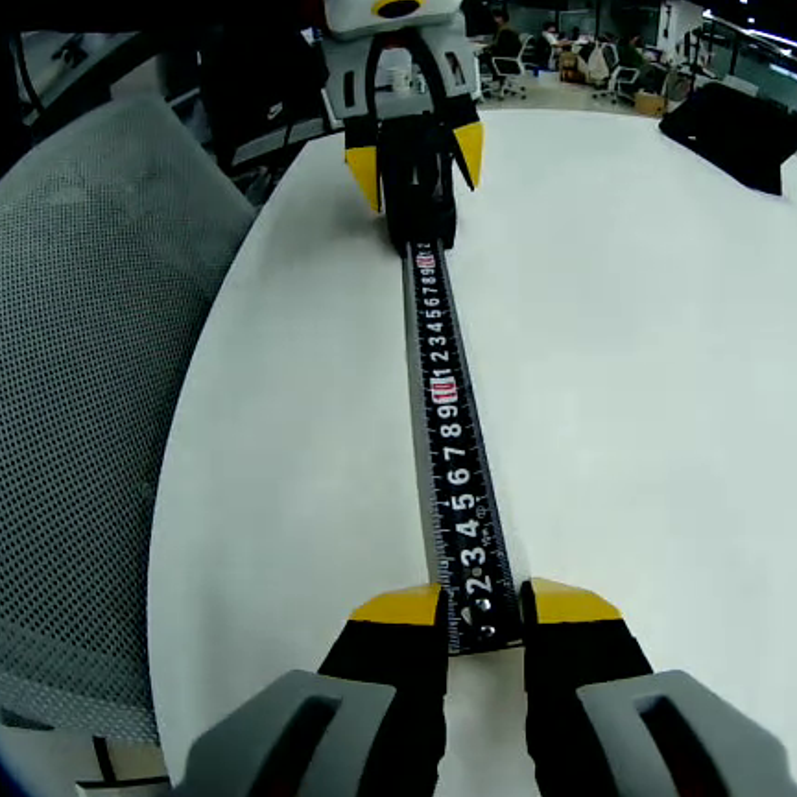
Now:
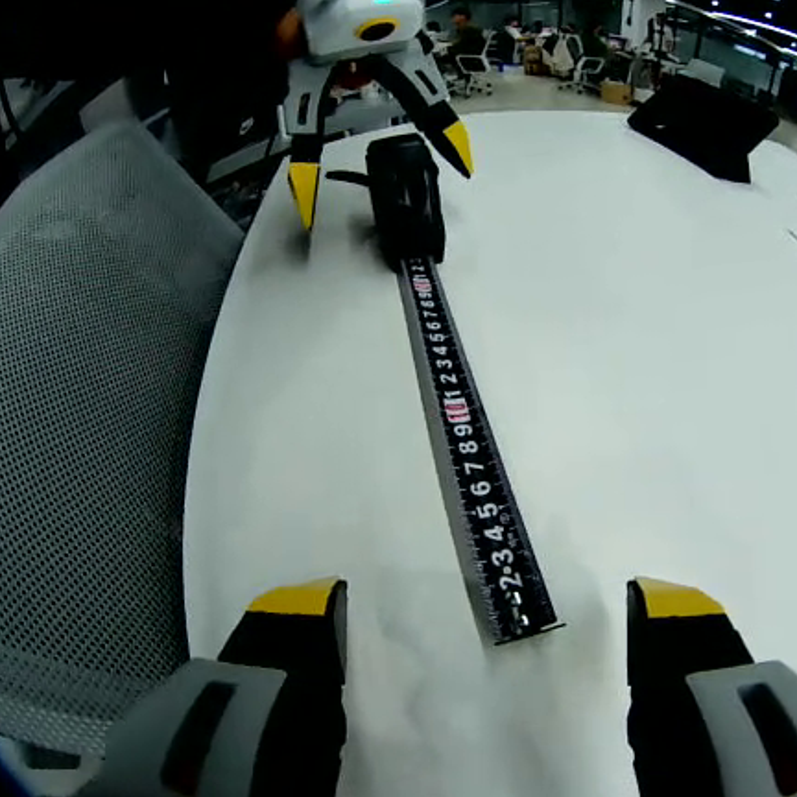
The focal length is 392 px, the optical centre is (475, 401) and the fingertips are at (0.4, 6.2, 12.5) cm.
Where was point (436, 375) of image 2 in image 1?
[426, 353]
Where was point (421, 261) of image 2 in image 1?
[429, 244]
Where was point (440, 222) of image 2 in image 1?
[451, 204]
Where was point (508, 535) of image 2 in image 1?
[482, 532]
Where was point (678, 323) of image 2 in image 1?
[698, 330]
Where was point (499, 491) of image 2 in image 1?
[478, 481]
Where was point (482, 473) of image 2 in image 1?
[462, 459]
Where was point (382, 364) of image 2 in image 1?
[376, 344]
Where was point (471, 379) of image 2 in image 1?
[463, 357]
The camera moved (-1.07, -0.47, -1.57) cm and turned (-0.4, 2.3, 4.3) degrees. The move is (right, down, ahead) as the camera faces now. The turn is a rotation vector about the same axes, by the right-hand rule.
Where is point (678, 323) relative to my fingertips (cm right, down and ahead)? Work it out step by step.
In image 1: (698, 330)
Lens distortion: too large to triangulate
Depth ≈ 22.6 cm
Right of the camera ≈ 13.1 cm
Down from the camera ≈ -5.0 cm
From the fingertips = (right, down, depth) - fingertips = (13.1, -5.0, 22.6) - (0.4, 6.2, 12.5) = (12.7, -11.2, 10.1) cm
Between the fingers? no
